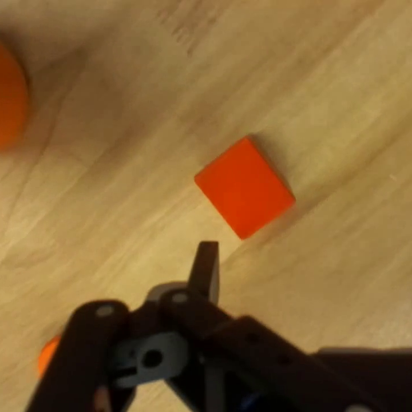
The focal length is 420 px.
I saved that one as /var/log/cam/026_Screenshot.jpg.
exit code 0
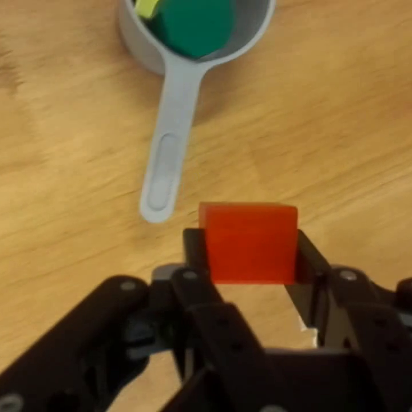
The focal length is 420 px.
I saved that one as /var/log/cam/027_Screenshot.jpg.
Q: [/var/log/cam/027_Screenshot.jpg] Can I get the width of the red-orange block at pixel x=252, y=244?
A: Around 33 mm, I'd say.
